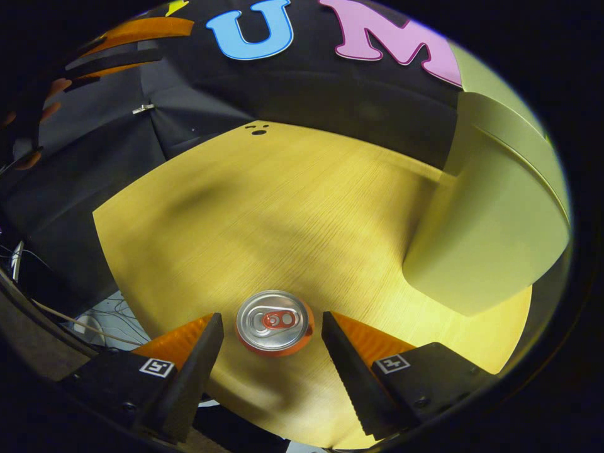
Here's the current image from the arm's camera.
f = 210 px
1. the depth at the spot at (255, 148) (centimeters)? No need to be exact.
52 cm
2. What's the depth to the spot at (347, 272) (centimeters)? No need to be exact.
26 cm
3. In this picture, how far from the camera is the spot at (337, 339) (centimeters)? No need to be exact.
11 cm
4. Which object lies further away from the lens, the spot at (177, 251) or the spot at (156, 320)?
the spot at (177, 251)
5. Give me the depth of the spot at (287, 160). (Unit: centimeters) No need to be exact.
47 cm
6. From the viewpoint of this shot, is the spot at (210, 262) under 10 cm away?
nope
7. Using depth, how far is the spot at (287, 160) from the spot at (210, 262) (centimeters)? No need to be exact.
33 cm
